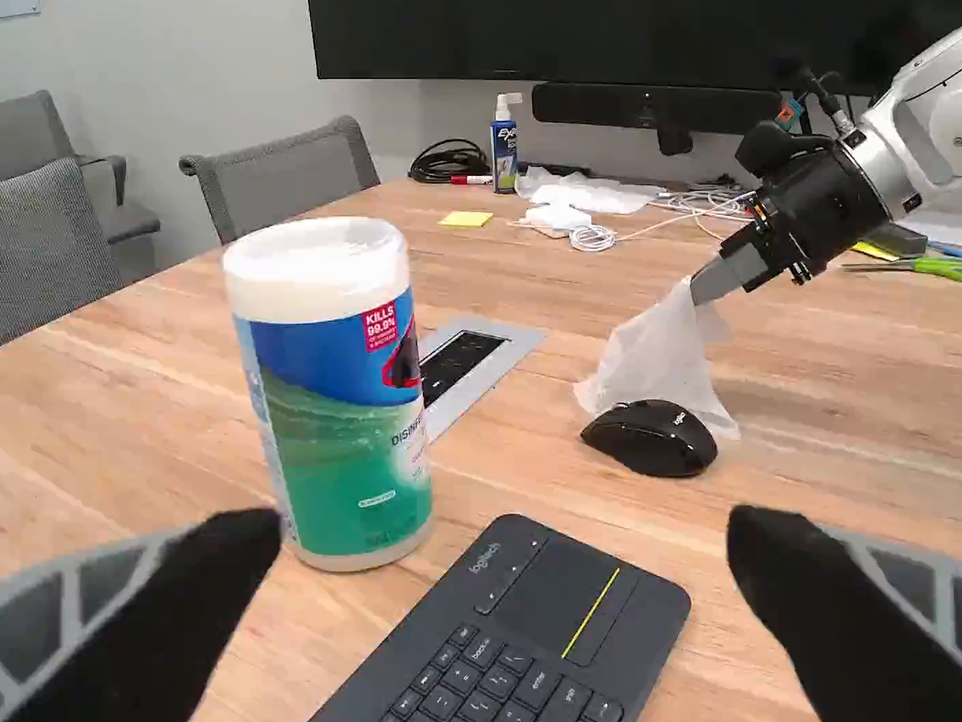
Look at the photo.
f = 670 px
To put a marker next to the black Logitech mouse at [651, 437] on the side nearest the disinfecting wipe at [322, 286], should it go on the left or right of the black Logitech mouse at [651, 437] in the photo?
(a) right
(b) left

b

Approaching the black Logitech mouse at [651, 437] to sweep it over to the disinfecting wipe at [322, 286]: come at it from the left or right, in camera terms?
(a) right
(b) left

a

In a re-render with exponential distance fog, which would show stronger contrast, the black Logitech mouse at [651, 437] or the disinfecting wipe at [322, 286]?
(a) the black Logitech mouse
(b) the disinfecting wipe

b

